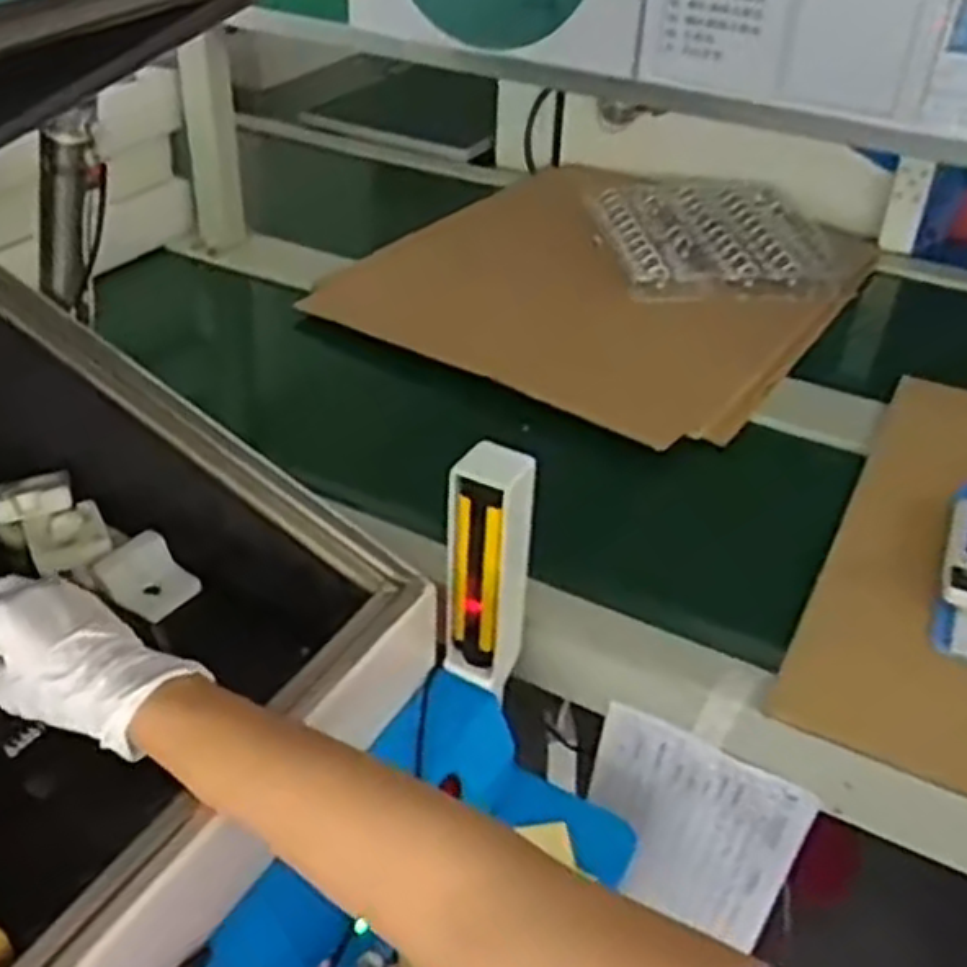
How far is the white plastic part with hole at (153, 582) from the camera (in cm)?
66.9
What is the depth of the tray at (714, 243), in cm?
111.1
